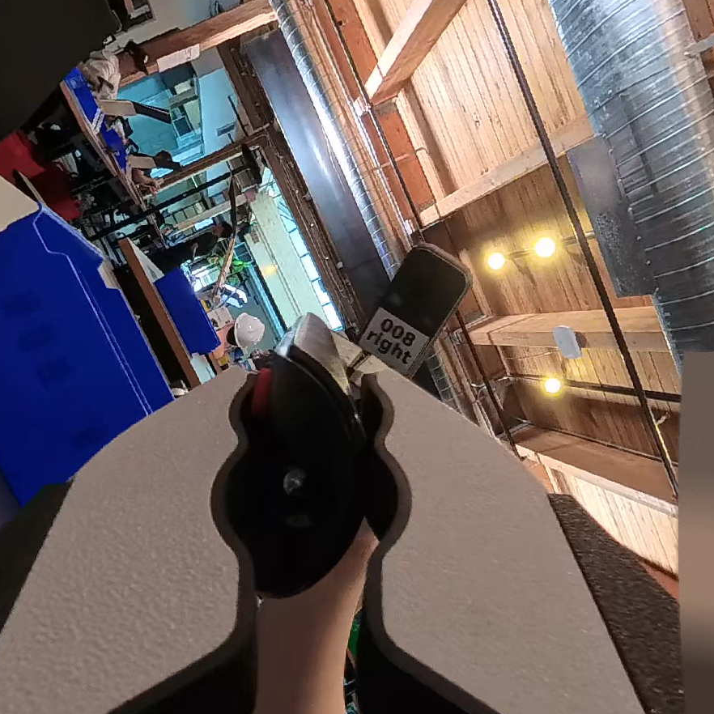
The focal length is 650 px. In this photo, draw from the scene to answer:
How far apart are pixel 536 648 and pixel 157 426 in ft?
0.215

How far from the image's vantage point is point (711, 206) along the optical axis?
2556 mm

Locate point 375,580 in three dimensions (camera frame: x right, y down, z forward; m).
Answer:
(0.002, 0.028, 0.078)

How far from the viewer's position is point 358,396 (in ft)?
0.398

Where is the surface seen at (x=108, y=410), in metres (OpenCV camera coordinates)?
(-0.160, 0.037, 0.405)

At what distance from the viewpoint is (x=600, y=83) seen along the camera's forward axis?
265.5cm

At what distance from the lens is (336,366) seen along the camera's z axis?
0.114m

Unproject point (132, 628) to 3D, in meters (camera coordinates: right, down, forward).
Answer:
(-0.025, 0.031, 0.069)

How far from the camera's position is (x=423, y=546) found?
0.083m

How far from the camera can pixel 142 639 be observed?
6.7cm

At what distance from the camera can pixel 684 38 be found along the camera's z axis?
2.482m

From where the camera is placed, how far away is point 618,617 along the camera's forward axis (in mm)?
75

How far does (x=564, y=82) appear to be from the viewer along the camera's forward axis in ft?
14.184
